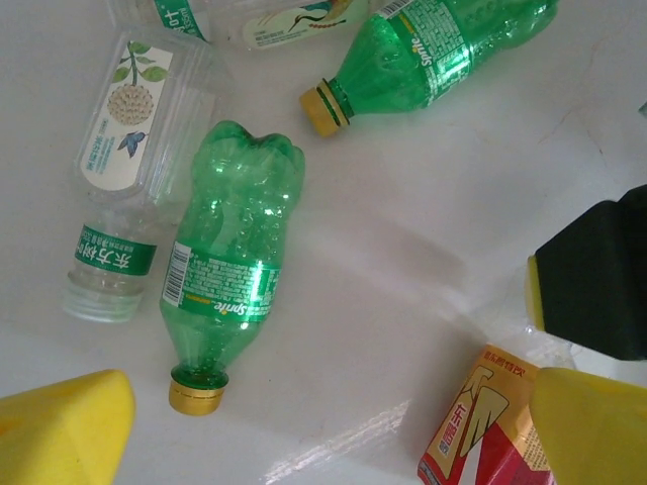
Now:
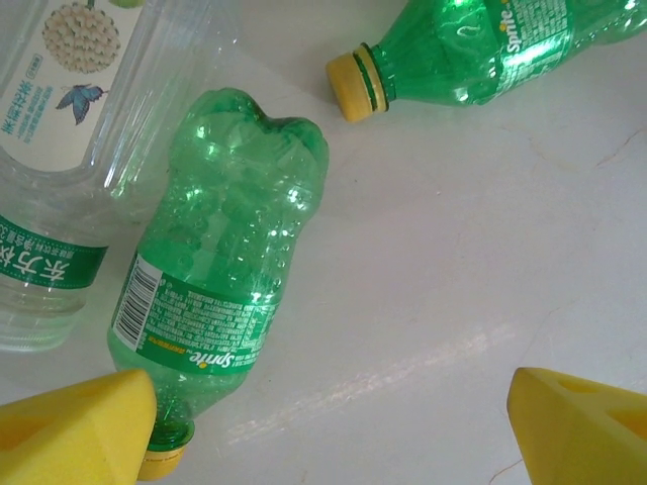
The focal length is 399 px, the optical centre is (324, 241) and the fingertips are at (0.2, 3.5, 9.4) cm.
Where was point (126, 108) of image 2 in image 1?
[160, 143]
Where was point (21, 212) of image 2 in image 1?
[99, 221]
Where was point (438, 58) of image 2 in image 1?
[375, 79]
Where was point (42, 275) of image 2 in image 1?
[114, 264]
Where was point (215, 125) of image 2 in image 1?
[218, 148]
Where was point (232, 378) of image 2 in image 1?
[248, 325]
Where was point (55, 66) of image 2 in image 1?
[115, 124]
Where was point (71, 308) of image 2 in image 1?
[136, 291]
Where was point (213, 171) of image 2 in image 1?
[220, 179]
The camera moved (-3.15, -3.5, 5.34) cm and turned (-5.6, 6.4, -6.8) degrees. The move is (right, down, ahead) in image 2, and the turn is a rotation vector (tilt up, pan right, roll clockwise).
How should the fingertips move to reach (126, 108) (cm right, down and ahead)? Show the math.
Match in image 1: (160, 143)
Lens distortion: small
Without the rotation = (160, 143) rotated by (5.6, -6.4, 6.8) degrees = (115, 70)
Parallax in y = 70 - 108 = -38 px
Pixels from centre = 70 - 241 = -171 px
Depth = (focal length · move down - pixels from centre · move ahead) / parallax = (399 · (-3.5) - (-171) · 5.34) / (-38) = (-1396.5 - (-913.14)) / (-38) = -483.36 / (-38) = 12.7 cm
Right of the camera = (x - centre x) · depth / focal length = (126 - 324) · 12.7 / 399 = -6.3 cm
Down from the camera = (y - centre y) · depth / focal length = (108 - 241) · 12.7 / 399 = -4.2 cm
From the fingertips = (right, down, depth) - fingertips = (-6.3, -4.2, 12.7) - (0.2, 3.5, 9.4) = (-6.5, -7.7, 3.3) cm
Is that point where the fingertips would close? no
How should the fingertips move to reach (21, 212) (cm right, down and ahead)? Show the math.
Match in image 1: (99, 221)
Lens distortion: small
Without the rotation = (99, 221) rotated by (5.6, -6.4, 6.8) degrees = (39, 147)
Parallax in y = 147 - 212 = -65 px
Pixels from centre = 147 - 241 = -94 px
Depth = (focal length · move down - pixels from centre · move ahead) / parallax = (399 · (-3.5) - (-94) · 5.34) / (-65) = (-1396.5 - (-501.96)) / (-65) = -894.54 / (-65) = 13.8 cm
Right of the camera = (x - centre x) · depth / focal length = (21 - 324) · 13.8 / 399 = -10.5 cm
Down from the camera = (y - centre y) · depth / focal length = (212 - 241) · 13.8 / 399 = -1.0 cm
From the fingertips = (right, down, depth) - fingertips = (-10.5, -1.0, 13.8) - (0.2, 3.5, 9.4) = (-10.7, -4.5, 4.4) cm
Is that point where the fingertips would close? no
